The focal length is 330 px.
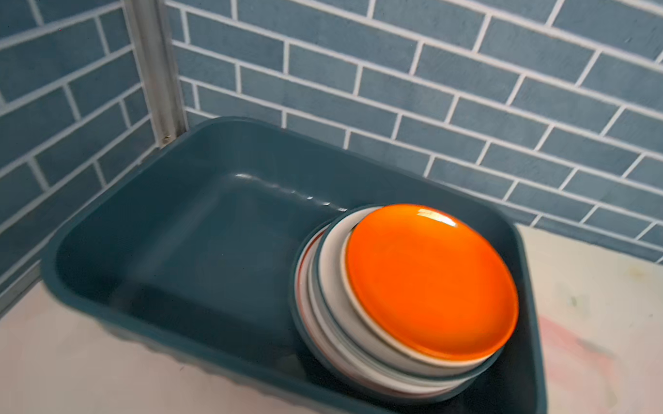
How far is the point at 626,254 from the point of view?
0.44 m

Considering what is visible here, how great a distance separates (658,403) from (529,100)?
0.33 meters

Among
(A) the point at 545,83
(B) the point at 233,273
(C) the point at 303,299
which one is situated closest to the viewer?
(C) the point at 303,299

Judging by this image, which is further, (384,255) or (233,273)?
(233,273)

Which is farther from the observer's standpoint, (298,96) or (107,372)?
(298,96)

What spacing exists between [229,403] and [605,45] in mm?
485

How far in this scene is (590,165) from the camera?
408 mm

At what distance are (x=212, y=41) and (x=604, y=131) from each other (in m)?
0.50

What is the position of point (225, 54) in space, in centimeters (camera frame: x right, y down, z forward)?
(-13.0, -17.6, 45.2)

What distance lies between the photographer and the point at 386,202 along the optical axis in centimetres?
38.1

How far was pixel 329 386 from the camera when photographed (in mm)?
256

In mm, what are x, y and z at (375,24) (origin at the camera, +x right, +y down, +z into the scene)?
(52, -189, 386)

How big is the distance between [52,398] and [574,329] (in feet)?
1.55

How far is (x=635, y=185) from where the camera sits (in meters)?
0.41

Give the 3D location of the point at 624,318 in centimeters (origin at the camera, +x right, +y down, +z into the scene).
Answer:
(35.8, 12.6, 34.6)

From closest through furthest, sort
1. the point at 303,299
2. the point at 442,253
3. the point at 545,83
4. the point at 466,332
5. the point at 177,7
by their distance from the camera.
1. the point at 466,332
2. the point at 303,299
3. the point at 442,253
4. the point at 545,83
5. the point at 177,7

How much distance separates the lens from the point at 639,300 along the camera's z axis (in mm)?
372

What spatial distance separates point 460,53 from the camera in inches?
14.88

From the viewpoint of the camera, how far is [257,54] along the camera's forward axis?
442 mm

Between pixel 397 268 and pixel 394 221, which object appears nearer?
pixel 397 268

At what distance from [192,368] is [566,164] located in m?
0.49

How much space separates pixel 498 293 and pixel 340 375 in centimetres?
15.0

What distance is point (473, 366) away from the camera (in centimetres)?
22.8
